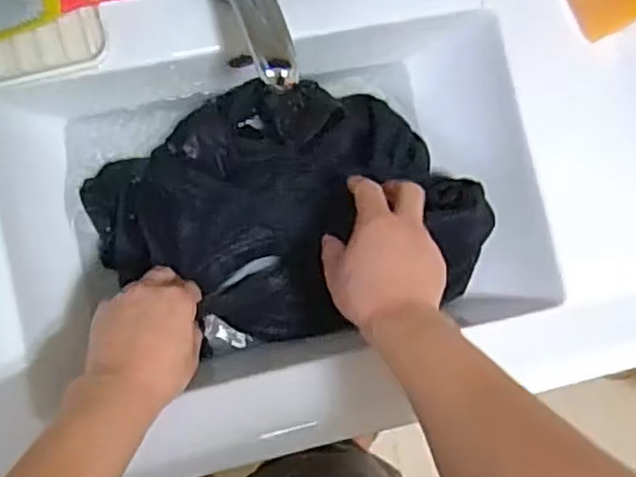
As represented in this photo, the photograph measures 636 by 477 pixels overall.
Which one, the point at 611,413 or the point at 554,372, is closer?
the point at 554,372

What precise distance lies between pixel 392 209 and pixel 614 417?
1293 millimetres

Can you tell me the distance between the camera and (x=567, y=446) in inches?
15.54

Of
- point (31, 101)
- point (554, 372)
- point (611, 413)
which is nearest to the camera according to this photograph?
point (31, 101)

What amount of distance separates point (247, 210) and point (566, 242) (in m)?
0.327

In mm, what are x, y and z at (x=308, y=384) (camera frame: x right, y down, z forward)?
(-9, 130, 638)

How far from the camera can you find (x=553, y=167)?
0.747 meters

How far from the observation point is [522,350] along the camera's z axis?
0.785m

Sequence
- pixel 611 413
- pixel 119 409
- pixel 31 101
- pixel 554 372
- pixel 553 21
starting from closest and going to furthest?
1. pixel 119 409
2. pixel 31 101
3. pixel 553 21
4. pixel 554 372
5. pixel 611 413

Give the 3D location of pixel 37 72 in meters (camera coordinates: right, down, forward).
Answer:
(-0.232, -0.138, 0.572)

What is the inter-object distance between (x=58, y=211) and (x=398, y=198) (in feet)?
1.014

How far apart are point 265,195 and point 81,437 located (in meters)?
0.329

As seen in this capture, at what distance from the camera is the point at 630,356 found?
0.740m

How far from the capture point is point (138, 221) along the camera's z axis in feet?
2.183

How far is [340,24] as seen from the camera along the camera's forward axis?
28.16 inches

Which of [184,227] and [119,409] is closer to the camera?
[119,409]

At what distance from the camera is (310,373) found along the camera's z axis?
0.638 m

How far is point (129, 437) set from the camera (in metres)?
0.462

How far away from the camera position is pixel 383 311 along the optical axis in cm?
54.0

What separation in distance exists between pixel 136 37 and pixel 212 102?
0.364 feet

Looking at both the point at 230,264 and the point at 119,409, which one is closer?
the point at 119,409

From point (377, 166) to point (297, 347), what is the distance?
19.1 cm

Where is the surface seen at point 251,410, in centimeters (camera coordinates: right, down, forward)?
(-5.9, 15.0, 62.4)
